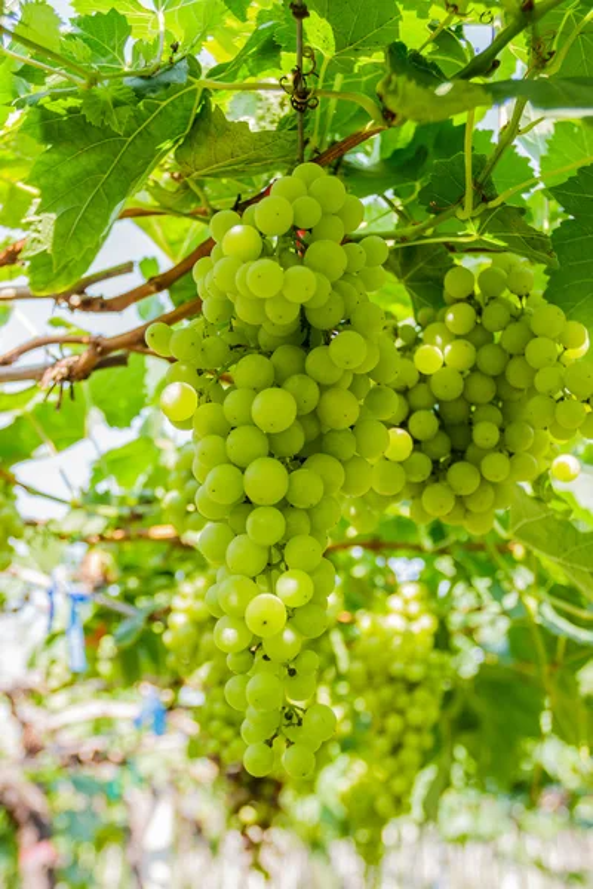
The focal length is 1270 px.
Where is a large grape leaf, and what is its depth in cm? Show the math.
Location: (97, 177)
Endpoints: (31, 286), (190, 77)
Apparent size = sqrt((190 - 31)^2 + (286 - 77)^2) = 263 px
Real size: about 12.2 cm
Depth = focal length * real size / apparent size = 1270 * 12.2 / 263 = 58.9 cm
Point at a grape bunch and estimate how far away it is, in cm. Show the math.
Location: (280, 439)
Endpoints: (267, 772), (298, 168)
Apparent size = sqrt((298 - 267)^2 + (772 - 168)^2) = 605 px
Real size: about 24.7 cm
Depth = focal length * real size / apparent size = 1270 * 24.7 / 605 = 51.8 cm
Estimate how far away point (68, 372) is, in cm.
72.3
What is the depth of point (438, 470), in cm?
65.6
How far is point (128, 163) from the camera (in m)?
0.60
